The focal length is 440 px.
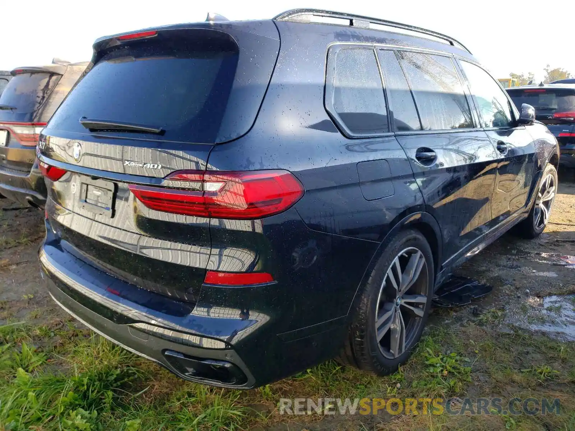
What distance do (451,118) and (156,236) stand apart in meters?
2.14

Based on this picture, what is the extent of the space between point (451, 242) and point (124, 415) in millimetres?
2136

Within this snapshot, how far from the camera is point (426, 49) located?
2.84 meters

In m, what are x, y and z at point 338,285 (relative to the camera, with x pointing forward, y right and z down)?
(1.89, 0.22, 0.30)

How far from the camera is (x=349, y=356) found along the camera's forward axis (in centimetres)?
216

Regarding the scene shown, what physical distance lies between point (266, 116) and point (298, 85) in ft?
0.85

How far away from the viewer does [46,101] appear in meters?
4.32

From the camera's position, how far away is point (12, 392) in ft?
6.97

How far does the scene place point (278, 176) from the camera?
1654 millimetres

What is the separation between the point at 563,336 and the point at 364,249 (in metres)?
1.77

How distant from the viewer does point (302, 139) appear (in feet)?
5.87

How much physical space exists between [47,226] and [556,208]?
20.6ft

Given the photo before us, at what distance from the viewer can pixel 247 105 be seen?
1673 millimetres

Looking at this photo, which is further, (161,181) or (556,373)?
(556,373)

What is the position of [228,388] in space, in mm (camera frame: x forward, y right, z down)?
(1727, -234, 684)

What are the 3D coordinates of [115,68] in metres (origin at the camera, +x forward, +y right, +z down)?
(2.19, -0.86, -0.74)

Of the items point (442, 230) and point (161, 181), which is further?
point (442, 230)

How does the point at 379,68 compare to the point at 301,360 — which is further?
the point at 379,68

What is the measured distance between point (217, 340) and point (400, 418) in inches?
41.9

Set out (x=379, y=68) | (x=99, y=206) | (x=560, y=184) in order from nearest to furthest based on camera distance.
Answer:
(x=99, y=206) → (x=379, y=68) → (x=560, y=184)

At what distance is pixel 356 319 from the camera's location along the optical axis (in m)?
2.06

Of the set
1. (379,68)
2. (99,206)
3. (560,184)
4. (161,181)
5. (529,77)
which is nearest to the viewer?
(161,181)

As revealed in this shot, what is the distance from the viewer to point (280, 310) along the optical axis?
1696 millimetres
